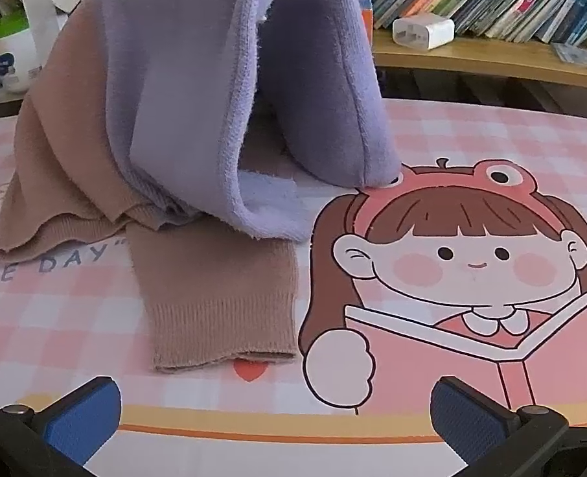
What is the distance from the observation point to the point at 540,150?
14.26 inches

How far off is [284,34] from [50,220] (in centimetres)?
19.1

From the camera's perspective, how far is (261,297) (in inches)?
9.71

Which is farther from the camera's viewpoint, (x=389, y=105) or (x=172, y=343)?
(x=389, y=105)

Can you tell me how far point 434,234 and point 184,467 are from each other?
19.4cm

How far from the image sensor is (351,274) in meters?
0.27

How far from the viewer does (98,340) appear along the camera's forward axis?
0.24 m

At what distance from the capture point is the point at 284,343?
8.80 inches

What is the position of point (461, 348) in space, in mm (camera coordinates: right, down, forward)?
(83, 53, 224)

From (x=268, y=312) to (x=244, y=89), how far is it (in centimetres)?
11.0

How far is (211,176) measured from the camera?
0.21 metres

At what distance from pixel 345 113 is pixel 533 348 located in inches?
6.60

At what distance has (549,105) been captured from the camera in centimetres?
53.9

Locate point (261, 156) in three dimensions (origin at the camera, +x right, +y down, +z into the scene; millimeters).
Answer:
(-23, -60, 348)

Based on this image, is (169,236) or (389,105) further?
(389,105)

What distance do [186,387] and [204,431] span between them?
0.03 metres

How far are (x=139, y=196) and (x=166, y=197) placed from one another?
21 mm

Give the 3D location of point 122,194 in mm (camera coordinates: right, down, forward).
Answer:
(-110, -29, 298)

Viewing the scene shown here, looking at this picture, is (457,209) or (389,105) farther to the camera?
(389,105)

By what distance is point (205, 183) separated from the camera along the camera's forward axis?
0.21 m

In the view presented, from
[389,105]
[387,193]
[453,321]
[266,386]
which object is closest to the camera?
[266,386]

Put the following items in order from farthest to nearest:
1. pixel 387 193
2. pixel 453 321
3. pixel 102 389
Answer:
1. pixel 387 193
2. pixel 453 321
3. pixel 102 389

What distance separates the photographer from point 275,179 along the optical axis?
1.039 ft
